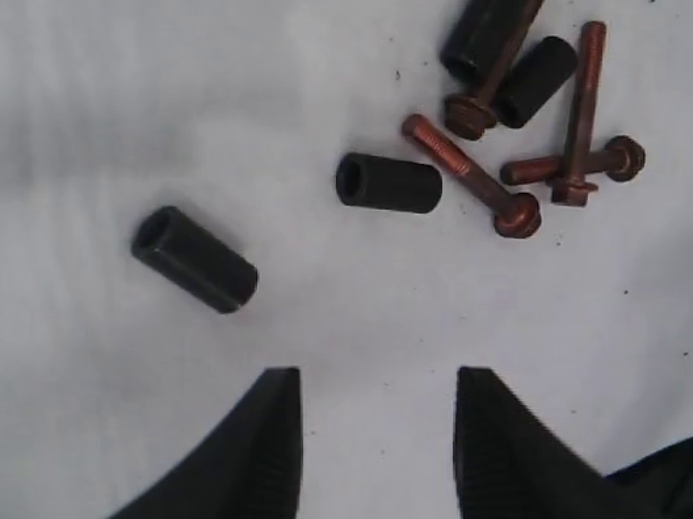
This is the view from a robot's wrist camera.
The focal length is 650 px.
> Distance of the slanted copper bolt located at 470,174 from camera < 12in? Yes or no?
Yes
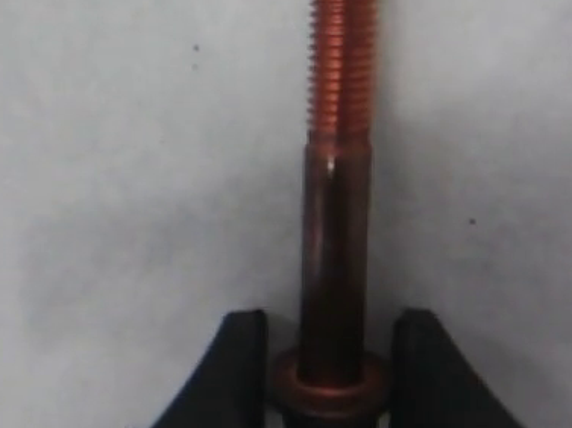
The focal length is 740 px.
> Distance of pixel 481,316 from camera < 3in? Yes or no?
No
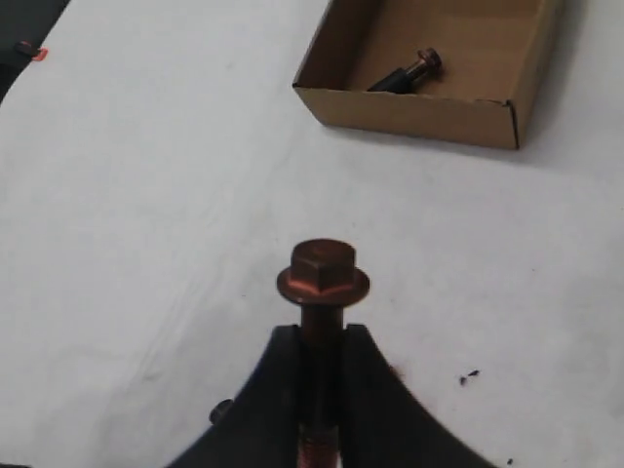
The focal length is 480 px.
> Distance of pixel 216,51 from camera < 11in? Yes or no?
No
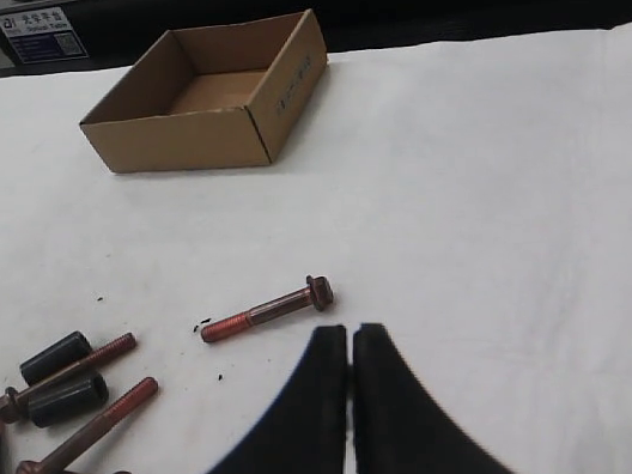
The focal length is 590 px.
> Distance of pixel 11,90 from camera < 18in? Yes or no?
No
